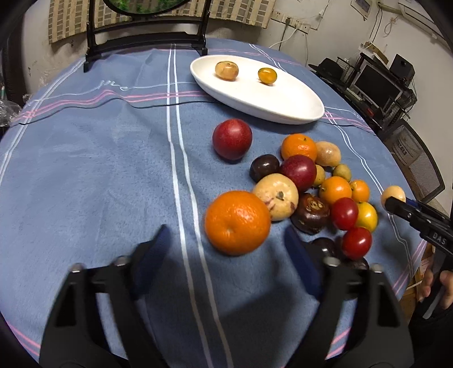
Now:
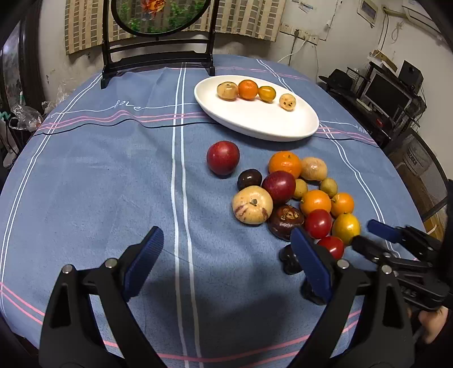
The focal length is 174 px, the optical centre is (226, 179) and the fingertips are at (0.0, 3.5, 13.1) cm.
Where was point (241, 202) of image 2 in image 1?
[266, 197]
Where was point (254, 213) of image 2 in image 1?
[282, 209]
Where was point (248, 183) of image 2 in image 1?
[265, 171]
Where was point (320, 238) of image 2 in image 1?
[347, 229]
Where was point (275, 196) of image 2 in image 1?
[298, 185]
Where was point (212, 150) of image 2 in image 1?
[220, 130]
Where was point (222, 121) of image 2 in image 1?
[226, 99]
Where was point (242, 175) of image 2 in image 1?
[257, 161]
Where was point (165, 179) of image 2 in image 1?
[163, 166]
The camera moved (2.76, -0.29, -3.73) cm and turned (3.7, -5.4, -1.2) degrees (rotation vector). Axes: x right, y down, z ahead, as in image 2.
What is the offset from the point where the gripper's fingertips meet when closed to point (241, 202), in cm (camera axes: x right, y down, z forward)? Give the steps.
Match in image 1: (266, 197)
Lens distortion: small
With the camera's turn undone = (266, 197) rotated by (-3.7, 5.4, 1.2) degrees = (284, 210)
Disparity in x = 284 - 241 = 43 px
Pixels from centre = 284 - 226 = 58 px
Depth = (focal length * move right - pixels from centre * move ahead) / disparity = (174 * 2.76 - 58 * (-3.73)) / 43 = (480.24 - (-216.34)) / 43 = 696.58 / 43 = 16.2 cm
Right of the camera = (x - centre x) * depth / focal length = (241 - 226) * 16.2 / 174 = 1.4 cm
Down from the camera = (y - centre y) * depth / focal length = (202 - 179) * 16.2 / 174 = 2.1 cm
Offset = (right, down, depth) - fingertips = (1.4, 2.1, 16.2) - (0.0, 3.5, 13.1) = (1.4, -1.4, 3.1) cm
Is that point where the fingertips would close? no
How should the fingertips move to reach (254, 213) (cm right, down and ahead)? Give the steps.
Match in image 1: (282, 209)
Lens distortion: small
With the camera's turn undone = (282, 209) rotated by (-3.7, 5.4, 1.2) degrees = (301, 223)
Disparity in x = 301 - 254 = 47 px
Pixels from centre = 301 - 226 = 75 px
Depth = (focal length * move right - pixels from centre * move ahead) / disparity = (174 * 2.76 - 75 * (-3.73)) / 47 = (480.24 - (-279.75)) / 47 = 759.99 / 47 = 16.2 cm
Right of the camera = (x - centre x) * depth / focal length = (254 - 226) * 16.2 / 174 = 2.6 cm
Down from the camera = (y - centre y) * depth / focal length = (213 - 179) * 16.2 / 174 = 3.2 cm
Offset = (right, down, depth) - fingertips = (2.6, 3.2, 16.2) - (0.0, 3.5, 13.1) = (2.6, -0.3, 3.1) cm
Is that point where the fingertips would close? no
